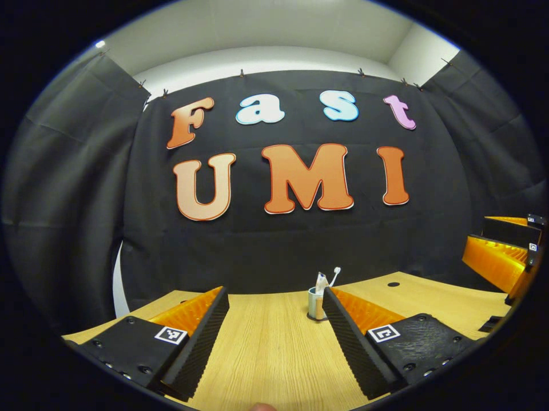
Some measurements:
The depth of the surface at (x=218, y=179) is 828 millimetres.
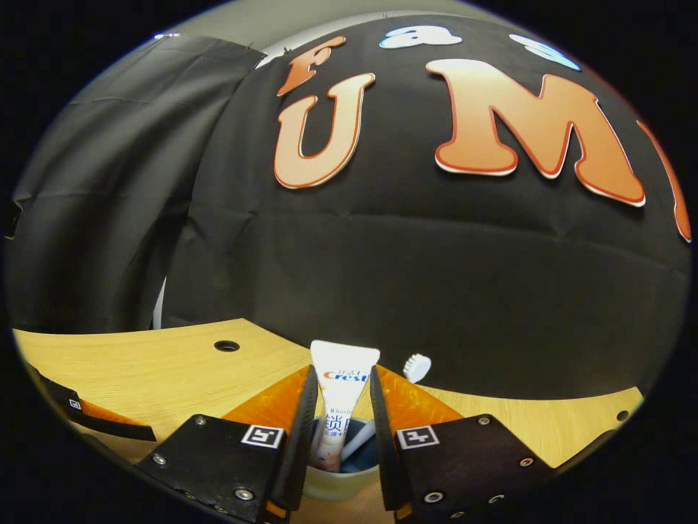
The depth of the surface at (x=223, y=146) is 568 millimetres.
